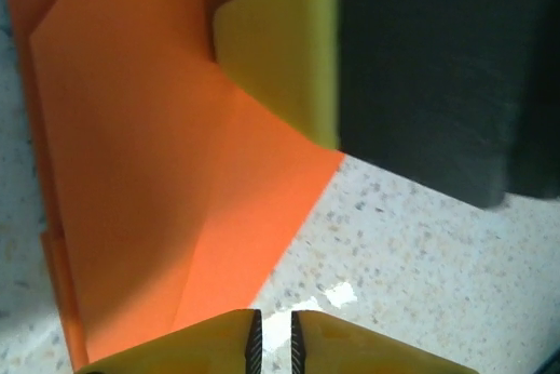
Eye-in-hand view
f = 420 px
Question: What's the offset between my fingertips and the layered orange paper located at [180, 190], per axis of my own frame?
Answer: 2.5 centimetres to the left, 2.0 centimetres up and 2.6 centimetres forward in the gripper frame.

